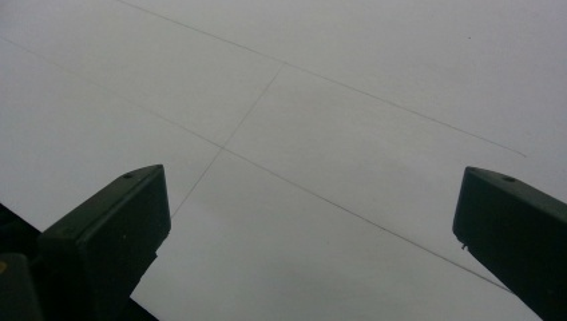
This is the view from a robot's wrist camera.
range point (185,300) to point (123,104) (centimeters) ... 16.0
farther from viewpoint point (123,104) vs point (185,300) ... point (123,104)
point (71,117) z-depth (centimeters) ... 23.3
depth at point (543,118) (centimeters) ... 20.8
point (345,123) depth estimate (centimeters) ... 21.5
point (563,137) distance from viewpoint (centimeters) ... 20.1
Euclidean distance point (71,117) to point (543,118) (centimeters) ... 36.0
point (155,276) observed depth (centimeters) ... 17.6
